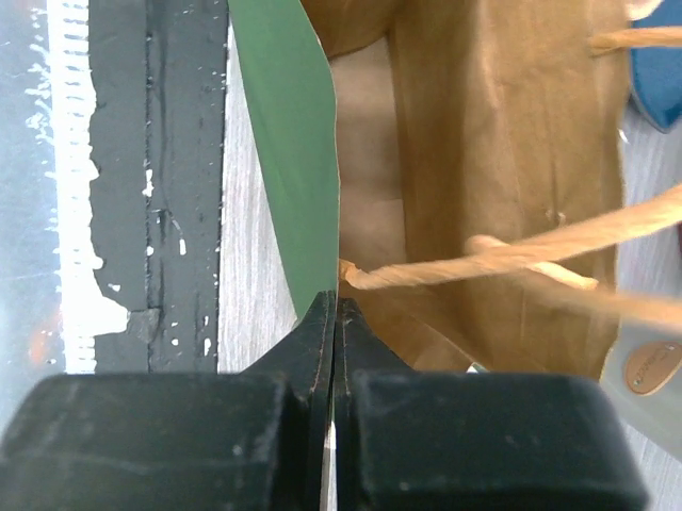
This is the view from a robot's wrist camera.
Q1. The spot at (98, 275) is how far from the camera?
1. 1.19 m
2. 0.35 m
3. 0.65 m
A1. 2.

Q2. What's the distance to the spot at (242, 146) from the camera position?
1. 0.19 m
2. 0.35 m
A2. 2.

Q3. camera to the spot at (37, 21) distance pls
1. 0.31 m
2. 0.46 m
3. 1.06 m
4. 0.70 m
A3. 1.

